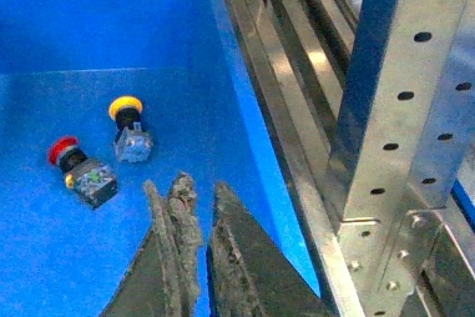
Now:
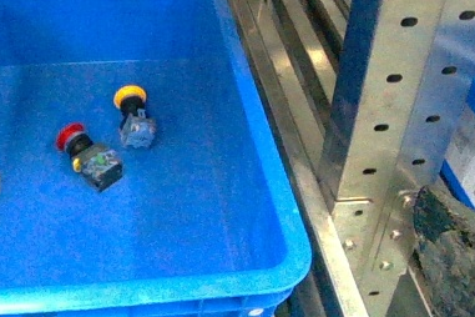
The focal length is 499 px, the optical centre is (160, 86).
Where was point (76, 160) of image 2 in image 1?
[69, 176]
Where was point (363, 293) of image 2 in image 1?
[369, 315]
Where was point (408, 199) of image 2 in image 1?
[417, 218]
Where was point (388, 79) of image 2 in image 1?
[399, 96]
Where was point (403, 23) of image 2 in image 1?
[416, 38]
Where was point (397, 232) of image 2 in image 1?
[405, 252]
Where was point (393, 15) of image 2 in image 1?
[405, 30]
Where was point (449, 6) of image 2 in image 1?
[466, 20]
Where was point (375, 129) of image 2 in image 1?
[385, 148]
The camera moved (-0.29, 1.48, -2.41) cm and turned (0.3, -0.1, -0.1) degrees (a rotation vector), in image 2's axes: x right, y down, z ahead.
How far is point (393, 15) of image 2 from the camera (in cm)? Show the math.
Match in image 1: (405, 30)
Lens distortion: small
With the camera's turn undone = (405, 30) rotated by (-0.3, 0.1, 0.1) degrees = (406, 33)
Parallax in y = 33 − 15 = 18 px
Pixels from centre = 33 − 86 = -53 px
Depth = (focal length × move down − pixels from centre × move ahead) / parallax = (499 × 1.48 − (-53) × (-2.41)) / 18 = (738.52 − 127.73) / 18 = 610.79 / 18 = 33.9 cm
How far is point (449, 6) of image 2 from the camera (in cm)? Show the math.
Match in image 1: (466, 20)
Lens distortion: small
With the camera's turn undone = (466, 20) rotated by (-0.3, 0.1, 0.1) degrees = (467, 23)
Parallax in x = 467 − 449 = 18 px
Pixels from centre = 467 − 160 = 307 px
Depth = (focal length × move right − pixels from centre × move ahead) / parallax = (499 × (-0.29) − 307 × (-2.41)) / 18 = (-144.71 − (-739.87)) / 18 = 595.16 / 18 = 33.1 cm
